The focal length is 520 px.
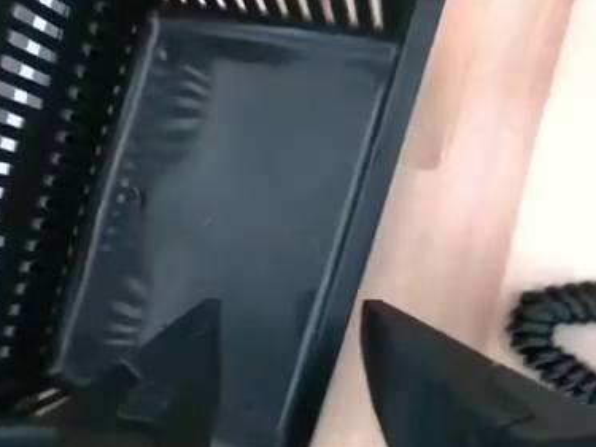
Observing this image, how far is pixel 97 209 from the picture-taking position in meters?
0.17

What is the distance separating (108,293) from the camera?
165 mm

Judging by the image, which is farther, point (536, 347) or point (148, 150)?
point (148, 150)

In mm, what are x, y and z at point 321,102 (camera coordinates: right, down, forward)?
(6, -35, 152)

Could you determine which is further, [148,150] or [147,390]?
[148,150]

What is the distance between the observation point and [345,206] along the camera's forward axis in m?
0.15

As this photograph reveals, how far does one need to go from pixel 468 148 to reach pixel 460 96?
15mm

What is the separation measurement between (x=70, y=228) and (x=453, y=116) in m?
0.12

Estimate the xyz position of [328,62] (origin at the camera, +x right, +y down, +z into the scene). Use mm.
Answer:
(8, -46, 152)

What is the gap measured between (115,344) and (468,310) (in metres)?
0.11

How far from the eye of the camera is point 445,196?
143 mm

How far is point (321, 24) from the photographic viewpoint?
14.9cm

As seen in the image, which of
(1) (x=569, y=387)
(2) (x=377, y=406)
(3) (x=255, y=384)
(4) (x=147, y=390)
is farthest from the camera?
(3) (x=255, y=384)

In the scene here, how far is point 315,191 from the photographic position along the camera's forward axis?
0.15 metres

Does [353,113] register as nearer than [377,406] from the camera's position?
No

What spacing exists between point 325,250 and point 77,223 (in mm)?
82

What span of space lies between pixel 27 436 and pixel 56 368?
0.15 meters

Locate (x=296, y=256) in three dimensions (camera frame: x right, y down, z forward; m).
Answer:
(-0.001, 0.010, 0.149)

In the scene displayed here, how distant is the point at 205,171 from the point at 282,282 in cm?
4.3

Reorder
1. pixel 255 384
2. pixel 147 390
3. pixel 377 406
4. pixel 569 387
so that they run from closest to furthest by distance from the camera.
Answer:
1. pixel 147 390
2. pixel 377 406
3. pixel 569 387
4. pixel 255 384

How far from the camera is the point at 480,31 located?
146mm

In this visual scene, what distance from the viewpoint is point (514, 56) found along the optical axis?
0.14 m

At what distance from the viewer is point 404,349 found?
83 mm
